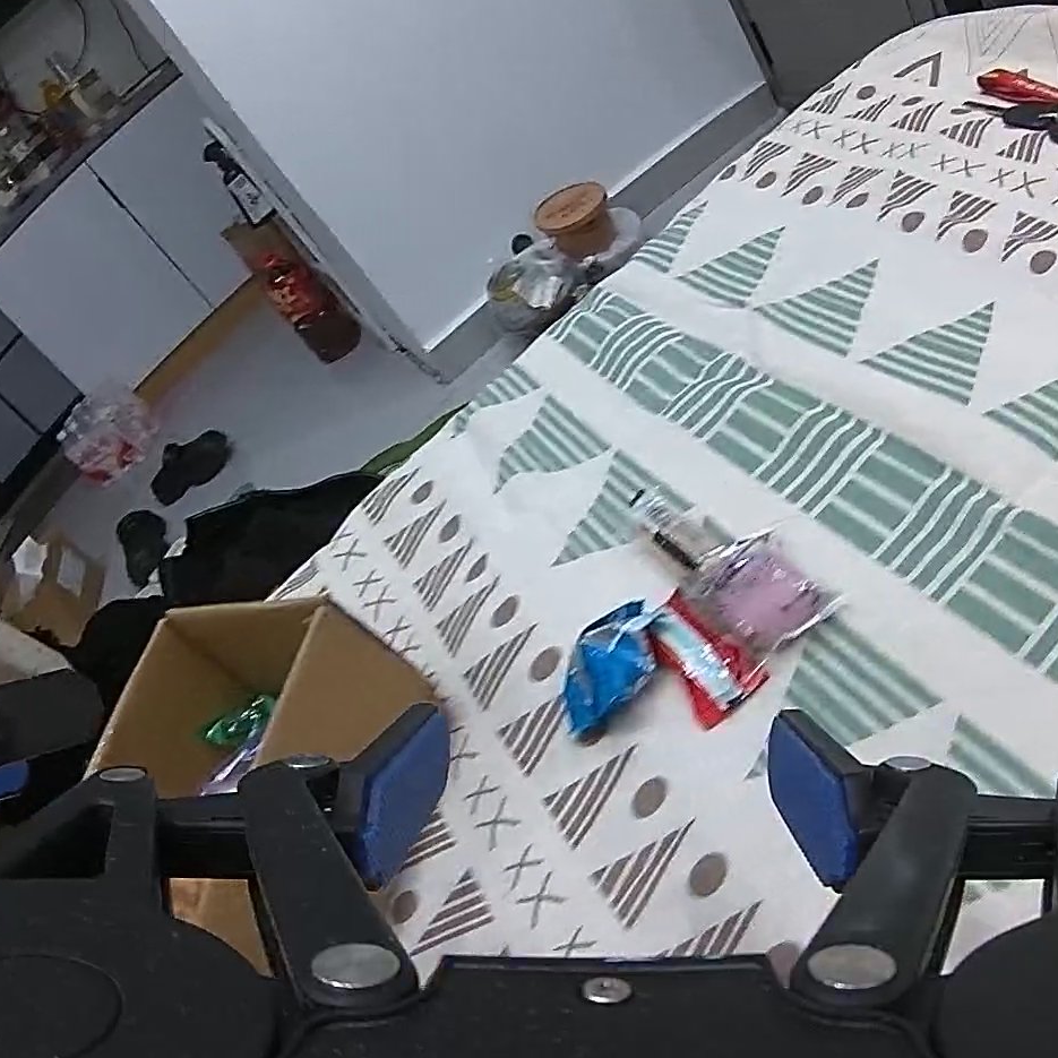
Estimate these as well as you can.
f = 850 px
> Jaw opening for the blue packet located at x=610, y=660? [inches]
Roughly 1.3 inches.
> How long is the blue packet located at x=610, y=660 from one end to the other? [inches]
2.1 inches or so.
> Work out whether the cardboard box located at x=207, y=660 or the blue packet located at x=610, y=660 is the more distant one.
The cardboard box sits farther back.
